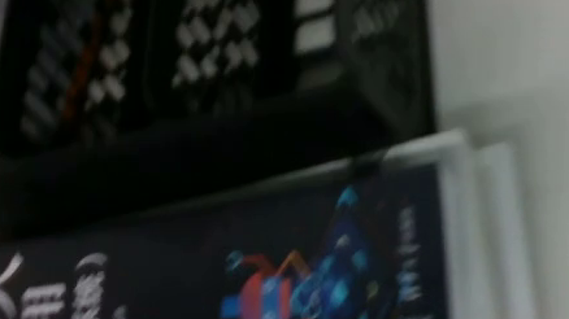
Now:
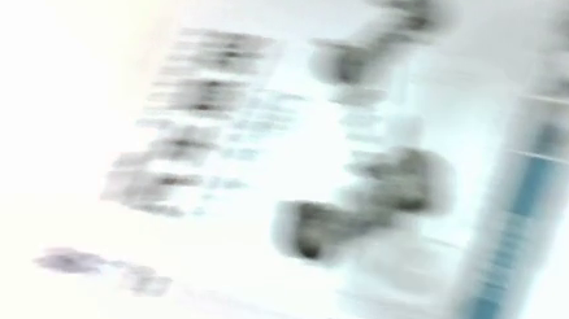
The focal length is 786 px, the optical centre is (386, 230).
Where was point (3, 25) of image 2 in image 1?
out of view
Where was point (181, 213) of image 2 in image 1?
out of view
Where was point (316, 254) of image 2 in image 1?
out of view
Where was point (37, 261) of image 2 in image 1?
out of view
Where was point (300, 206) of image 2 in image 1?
out of view
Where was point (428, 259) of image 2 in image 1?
out of view
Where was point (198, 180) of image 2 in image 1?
out of view
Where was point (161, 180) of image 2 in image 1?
out of view
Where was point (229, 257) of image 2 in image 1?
out of view
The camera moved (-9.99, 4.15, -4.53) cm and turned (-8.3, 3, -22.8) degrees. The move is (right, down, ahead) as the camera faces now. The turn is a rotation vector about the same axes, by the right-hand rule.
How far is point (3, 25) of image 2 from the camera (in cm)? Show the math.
Same point in image 1: out of view, so can't triangulate
Estimated depth: about 50.3 cm
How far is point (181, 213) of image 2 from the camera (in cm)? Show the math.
Same point in image 1: out of view, so can't triangulate
Estimated depth: about 38.8 cm
